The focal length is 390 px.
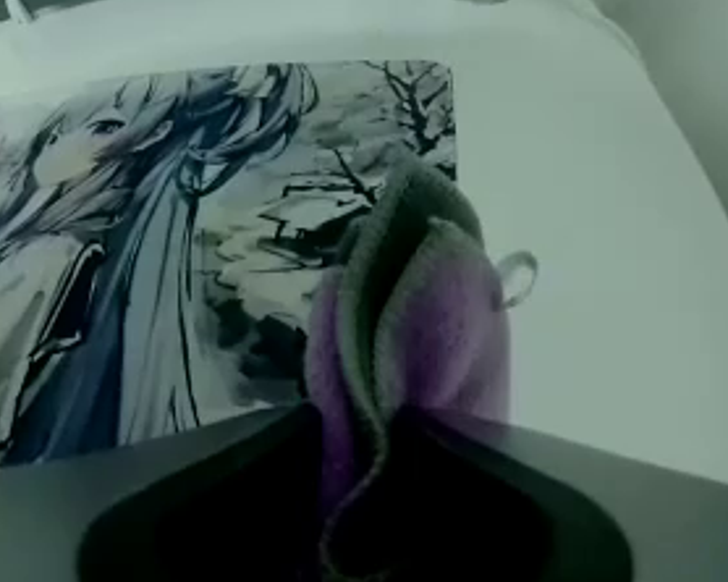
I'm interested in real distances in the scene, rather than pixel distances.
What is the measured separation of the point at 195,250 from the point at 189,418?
0.265ft

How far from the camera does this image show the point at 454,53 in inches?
10.17

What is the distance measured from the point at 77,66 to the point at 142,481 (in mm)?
465

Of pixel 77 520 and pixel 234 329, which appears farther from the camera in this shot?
pixel 234 329

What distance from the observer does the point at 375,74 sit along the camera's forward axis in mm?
250

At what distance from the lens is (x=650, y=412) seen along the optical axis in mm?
129

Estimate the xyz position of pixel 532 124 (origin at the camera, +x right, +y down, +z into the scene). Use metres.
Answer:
(0.101, -0.096, 0.210)

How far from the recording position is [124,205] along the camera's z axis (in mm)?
206

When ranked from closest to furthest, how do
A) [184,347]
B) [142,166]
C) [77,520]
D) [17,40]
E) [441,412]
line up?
1. [77,520]
2. [441,412]
3. [184,347]
4. [142,166]
5. [17,40]

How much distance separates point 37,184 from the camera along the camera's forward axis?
22.7 centimetres

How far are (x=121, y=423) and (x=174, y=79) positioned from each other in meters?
0.270

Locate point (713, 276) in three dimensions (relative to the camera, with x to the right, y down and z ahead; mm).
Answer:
(162, 0, 150)

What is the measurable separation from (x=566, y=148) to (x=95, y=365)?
262 mm

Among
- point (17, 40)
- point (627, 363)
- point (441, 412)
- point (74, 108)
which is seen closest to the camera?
point (441, 412)

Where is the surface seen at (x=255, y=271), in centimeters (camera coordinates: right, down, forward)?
(-4.9, -0.8, 17.6)

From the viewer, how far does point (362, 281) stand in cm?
11.0

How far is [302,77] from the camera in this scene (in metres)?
0.258

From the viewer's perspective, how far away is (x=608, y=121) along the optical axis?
0.207 metres

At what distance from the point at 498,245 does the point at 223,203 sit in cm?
14.0

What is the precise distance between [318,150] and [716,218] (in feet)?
0.727

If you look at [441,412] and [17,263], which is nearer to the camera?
[441,412]

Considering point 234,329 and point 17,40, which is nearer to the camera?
point 234,329

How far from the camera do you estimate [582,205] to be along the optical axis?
0.177 m
